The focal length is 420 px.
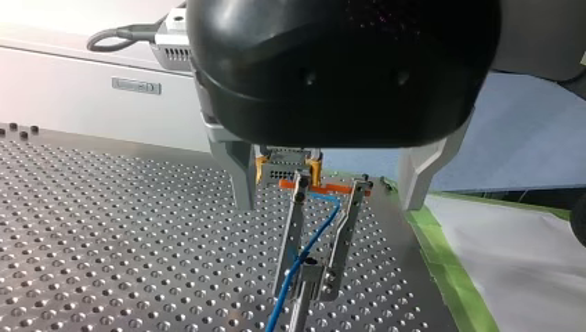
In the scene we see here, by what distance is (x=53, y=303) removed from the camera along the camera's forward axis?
309 mm

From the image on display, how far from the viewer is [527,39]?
108.0cm

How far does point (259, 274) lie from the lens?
1.262 feet

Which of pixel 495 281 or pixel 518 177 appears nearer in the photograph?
pixel 495 281

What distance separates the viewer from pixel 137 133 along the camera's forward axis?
1.079 meters

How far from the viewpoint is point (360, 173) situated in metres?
0.704

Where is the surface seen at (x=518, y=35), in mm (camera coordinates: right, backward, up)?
(576, -1097, 374)

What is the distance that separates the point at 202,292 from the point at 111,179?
23.6 centimetres

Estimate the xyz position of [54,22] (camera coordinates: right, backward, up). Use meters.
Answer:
(-0.606, -1.048, 0.389)

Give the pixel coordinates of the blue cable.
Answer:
(307, 248)

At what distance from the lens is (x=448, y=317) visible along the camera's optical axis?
37.7 centimetres

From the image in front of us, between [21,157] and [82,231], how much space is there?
202 millimetres

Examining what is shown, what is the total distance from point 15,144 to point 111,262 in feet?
1.010

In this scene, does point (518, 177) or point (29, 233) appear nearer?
point (29, 233)

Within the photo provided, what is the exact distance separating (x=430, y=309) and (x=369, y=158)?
15.78 inches

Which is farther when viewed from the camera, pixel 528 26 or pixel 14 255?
pixel 528 26

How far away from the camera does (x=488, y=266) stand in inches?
19.03

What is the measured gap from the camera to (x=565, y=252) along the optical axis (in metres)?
0.577
